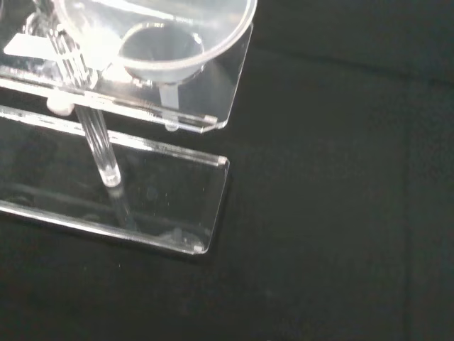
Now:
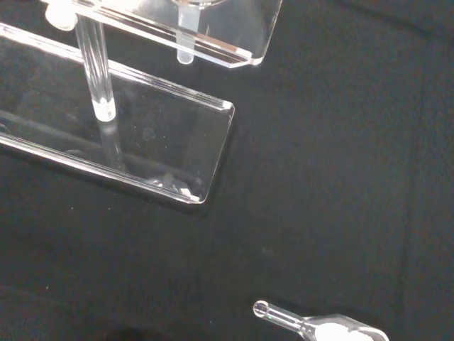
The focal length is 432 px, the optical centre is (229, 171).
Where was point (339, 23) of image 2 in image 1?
[320, 76]
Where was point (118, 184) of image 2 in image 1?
[127, 242]
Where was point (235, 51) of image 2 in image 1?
[203, 118]
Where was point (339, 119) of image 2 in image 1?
[329, 163]
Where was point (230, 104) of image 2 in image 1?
[225, 159]
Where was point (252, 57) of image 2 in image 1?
[218, 121]
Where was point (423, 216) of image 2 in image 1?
[420, 247]
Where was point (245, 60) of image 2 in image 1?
[211, 125]
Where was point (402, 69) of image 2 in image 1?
[384, 111]
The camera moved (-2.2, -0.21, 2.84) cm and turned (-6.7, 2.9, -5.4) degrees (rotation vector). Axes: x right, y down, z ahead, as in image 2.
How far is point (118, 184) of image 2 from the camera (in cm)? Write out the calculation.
Match in image 1: (127, 242)
Lens distortion: small
With the camera's turn undone = (127, 242) rotated by (6.7, -2.9, 5.4) degrees = (101, 181)
Disparity in x = 101 − 118 = -17 px
Pixels from centre = 101 − 229 = -128 px
Depth = (focal length × move right − pixels from centre × move ahead) / disparity = (432 × (-2.2) − (-128) × 2.84) / (-17) = (-950.4 − (-363.52)) / (-17) = -586.88 / (-17) = 34.5 cm
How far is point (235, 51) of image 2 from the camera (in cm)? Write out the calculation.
Match in image 1: (203, 118)
Lens distortion: small
With the camera's turn undone = (203, 118) rotated by (6.7, -2.9, 5.4) degrees = (188, 62)
Disparity in x = 188 − 235 = -47 px
Pixels from centre = 188 − 229 = -41 px
Depth = (focal length × move right − pixels from centre × move ahead) / disparity = (432 × (-2.2) − (-41) × 2.84) / (-47) = (-950.4 − (-116.44)) / (-47) = -833.96 / (-47) = 17.7 cm
